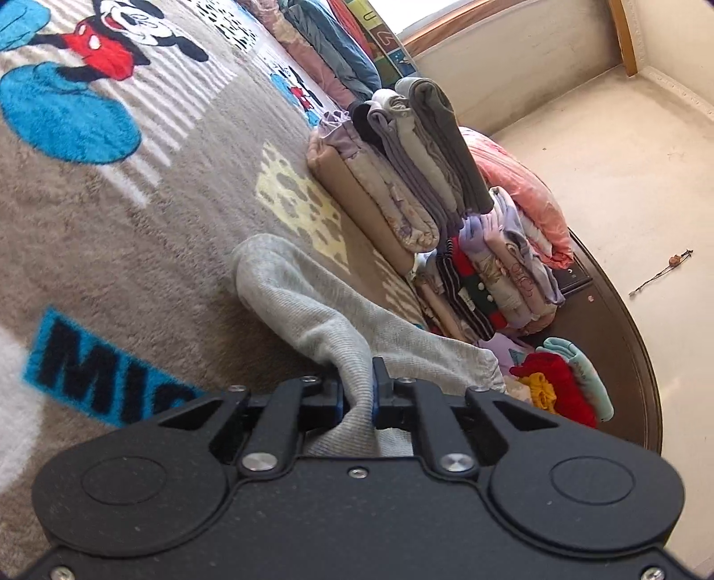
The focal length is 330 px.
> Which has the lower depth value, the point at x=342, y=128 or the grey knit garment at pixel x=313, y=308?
Should be the grey knit garment at pixel x=313, y=308.
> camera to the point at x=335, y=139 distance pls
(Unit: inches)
It's 16.7 inches away.
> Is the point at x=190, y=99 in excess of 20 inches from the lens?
no
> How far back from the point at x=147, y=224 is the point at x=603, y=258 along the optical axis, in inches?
Roughly 40.0 inches farther from the camera.
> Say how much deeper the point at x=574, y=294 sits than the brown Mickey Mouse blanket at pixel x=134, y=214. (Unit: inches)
Approximately 38.4 inches.
